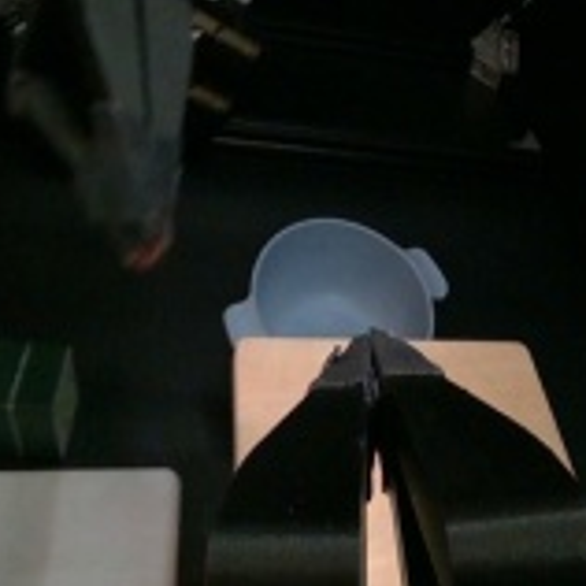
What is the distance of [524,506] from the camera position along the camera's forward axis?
7.3 centimetres

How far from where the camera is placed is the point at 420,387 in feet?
0.34

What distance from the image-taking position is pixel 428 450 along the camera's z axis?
87 millimetres

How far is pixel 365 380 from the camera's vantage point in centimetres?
11.0

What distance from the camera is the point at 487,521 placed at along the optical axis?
0.07 meters

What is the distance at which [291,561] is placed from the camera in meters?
0.07

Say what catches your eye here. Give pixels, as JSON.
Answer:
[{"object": "blue-grey bowl", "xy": [343, 283]}]

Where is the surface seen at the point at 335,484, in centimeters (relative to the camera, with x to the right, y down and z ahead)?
(0.6, 2.0, 8.1)

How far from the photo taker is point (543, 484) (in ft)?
0.25

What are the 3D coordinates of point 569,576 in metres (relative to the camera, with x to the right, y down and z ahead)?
(0.034, 0.026, 0.069)

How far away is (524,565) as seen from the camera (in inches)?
2.72
